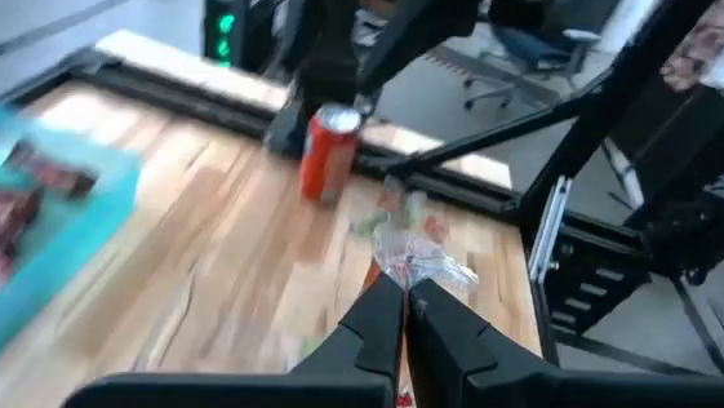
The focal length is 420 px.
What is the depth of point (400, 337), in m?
0.07
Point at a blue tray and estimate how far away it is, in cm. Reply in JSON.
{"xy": [75, 224], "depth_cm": 38.1}
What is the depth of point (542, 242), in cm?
60.5
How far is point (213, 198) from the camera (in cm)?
53.4
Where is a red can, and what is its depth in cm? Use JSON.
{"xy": [336, 120], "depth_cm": 51.8}
